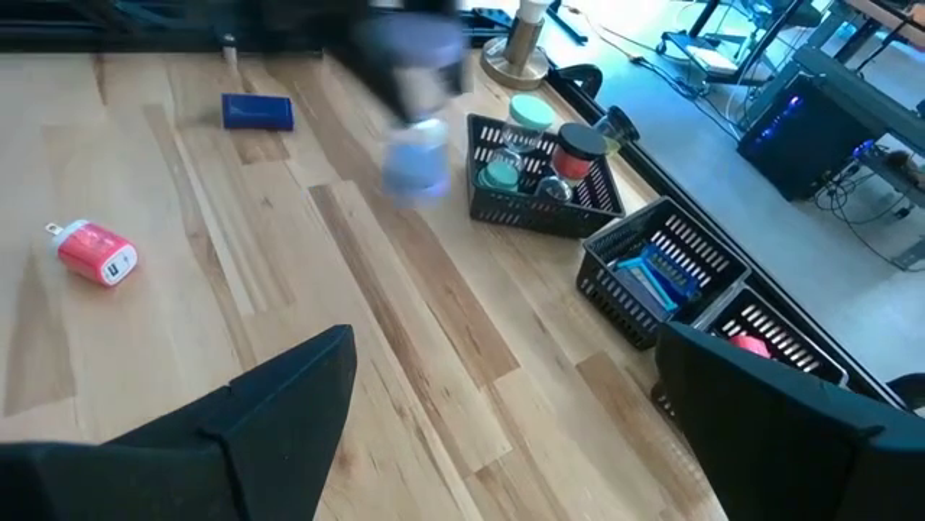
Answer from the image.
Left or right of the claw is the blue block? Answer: Left
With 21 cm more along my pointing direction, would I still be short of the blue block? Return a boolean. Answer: True
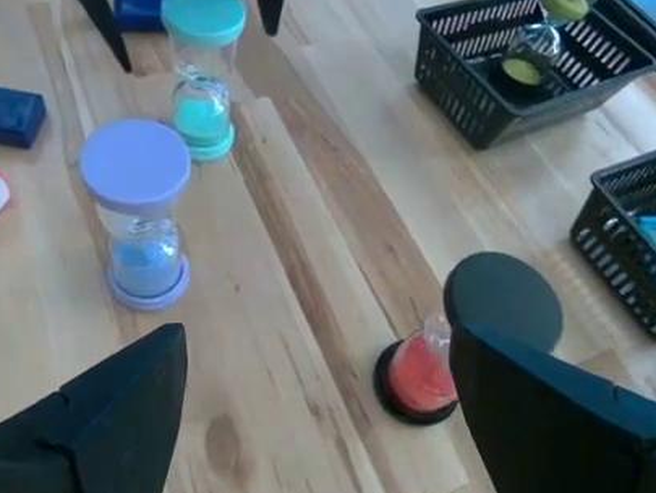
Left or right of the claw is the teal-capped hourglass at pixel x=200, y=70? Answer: Left
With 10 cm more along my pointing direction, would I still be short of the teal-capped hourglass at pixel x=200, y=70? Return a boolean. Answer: True
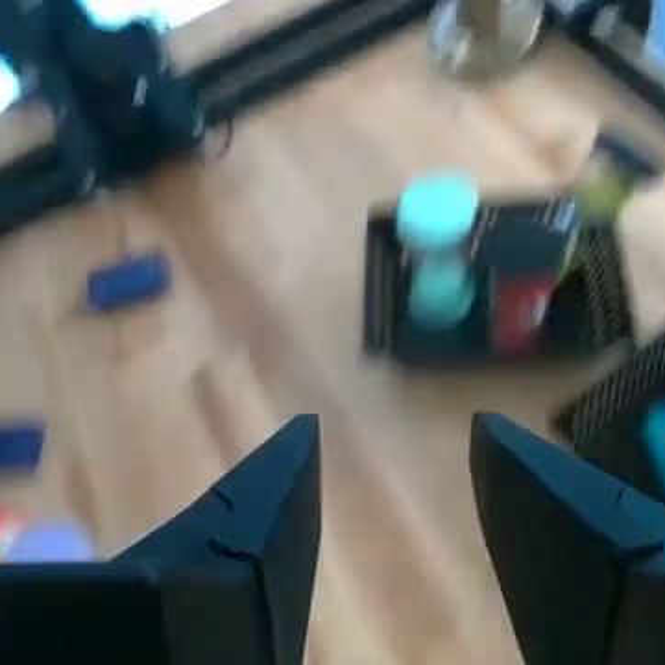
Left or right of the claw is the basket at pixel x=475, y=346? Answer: Right
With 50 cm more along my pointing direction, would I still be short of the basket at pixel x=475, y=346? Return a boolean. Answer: False
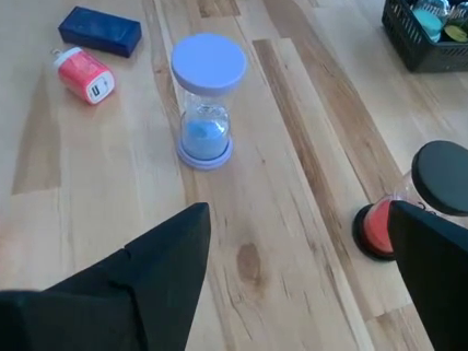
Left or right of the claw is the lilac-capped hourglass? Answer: Left
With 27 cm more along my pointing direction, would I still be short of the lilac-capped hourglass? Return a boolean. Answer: False
